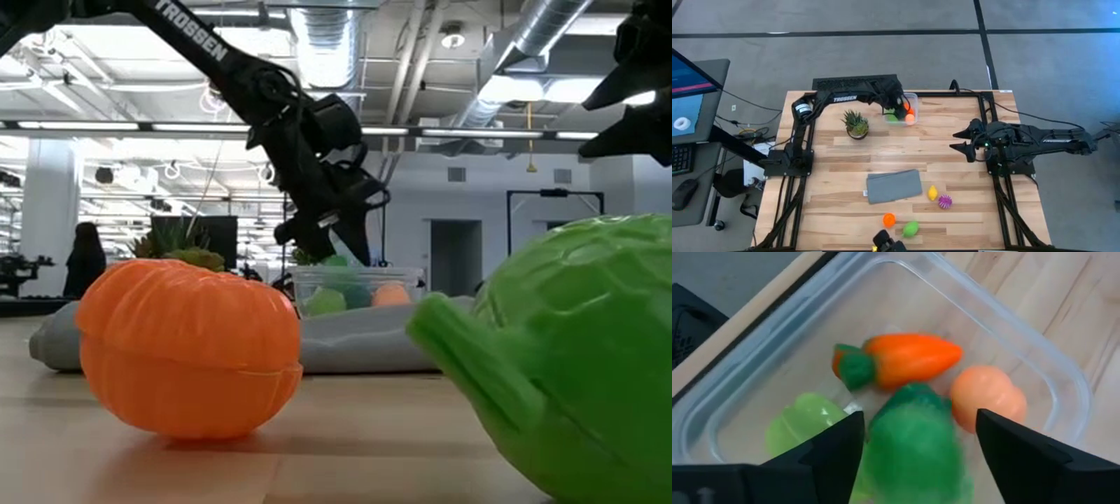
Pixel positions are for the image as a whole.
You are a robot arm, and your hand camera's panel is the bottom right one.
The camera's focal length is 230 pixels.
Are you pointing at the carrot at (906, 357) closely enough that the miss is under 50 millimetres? Yes.
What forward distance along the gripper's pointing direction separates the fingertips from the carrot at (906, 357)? ~4.4 centimetres.
